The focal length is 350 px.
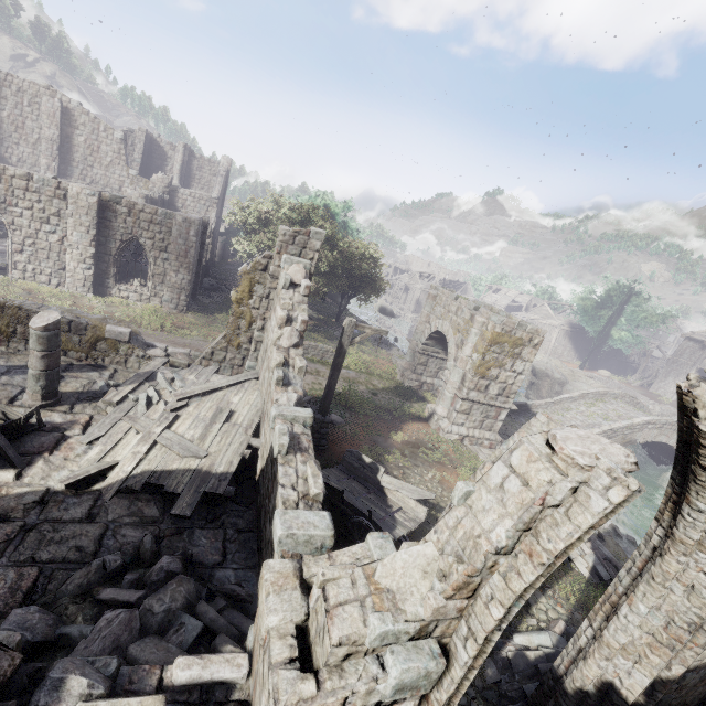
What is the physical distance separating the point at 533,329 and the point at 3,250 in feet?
109

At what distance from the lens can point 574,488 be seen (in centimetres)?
282

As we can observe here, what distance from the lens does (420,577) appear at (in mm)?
3150

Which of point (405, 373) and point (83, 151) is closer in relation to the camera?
point (405, 373)

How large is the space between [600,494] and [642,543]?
328 cm

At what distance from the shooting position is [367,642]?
9.57ft

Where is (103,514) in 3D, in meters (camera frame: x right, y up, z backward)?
(-4.52, -2.92, -6.38)

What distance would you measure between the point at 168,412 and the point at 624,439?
25.4 meters

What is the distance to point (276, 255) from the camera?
10703 mm

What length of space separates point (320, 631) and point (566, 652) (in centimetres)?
482

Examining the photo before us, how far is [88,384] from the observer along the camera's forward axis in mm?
9820

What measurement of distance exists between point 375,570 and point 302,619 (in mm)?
881

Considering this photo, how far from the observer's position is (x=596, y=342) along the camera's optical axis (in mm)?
48594

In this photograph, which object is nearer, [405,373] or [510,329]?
[510,329]

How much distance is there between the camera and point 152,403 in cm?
918

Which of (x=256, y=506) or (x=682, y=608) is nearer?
(x=682, y=608)

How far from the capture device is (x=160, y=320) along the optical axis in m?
19.4

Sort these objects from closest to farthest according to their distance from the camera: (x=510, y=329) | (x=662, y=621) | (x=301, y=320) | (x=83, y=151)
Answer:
(x=662, y=621) → (x=301, y=320) → (x=510, y=329) → (x=83, y=151)

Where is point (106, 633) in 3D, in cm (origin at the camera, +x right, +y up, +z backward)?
(-292, -333, -418)

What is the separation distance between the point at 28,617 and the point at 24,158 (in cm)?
4420

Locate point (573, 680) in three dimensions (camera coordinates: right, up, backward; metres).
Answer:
(3.16, -4.70, -5.07)

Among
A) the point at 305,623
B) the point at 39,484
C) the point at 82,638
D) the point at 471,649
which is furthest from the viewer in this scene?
the point at 39,484

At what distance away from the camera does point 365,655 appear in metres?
3.02
